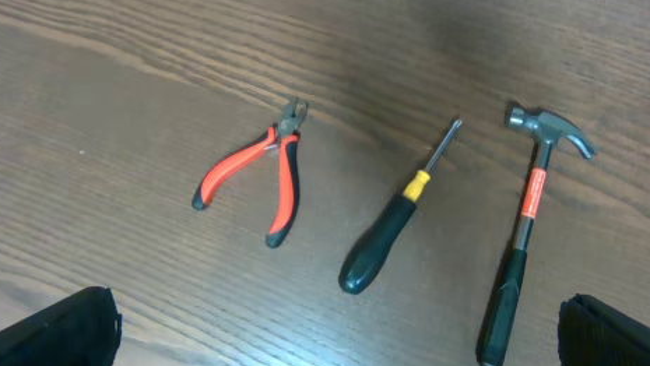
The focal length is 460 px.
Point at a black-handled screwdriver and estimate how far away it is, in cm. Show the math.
Location: (366, 259)
Opposite edges: (345, 289), (459, 119)
Apparent span = √((459 - 345)² + (289 - 119)²) = 205 px
Physical span ≈ 15.1 cm
Depth = focal length · physical span / apparent span = 460 · 15.1 / 205 = 33.9 cm
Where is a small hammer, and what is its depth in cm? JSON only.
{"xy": [550, 127], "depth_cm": 33.0}
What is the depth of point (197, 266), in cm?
32.8
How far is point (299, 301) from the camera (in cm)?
32.0
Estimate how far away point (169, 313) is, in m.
0.321
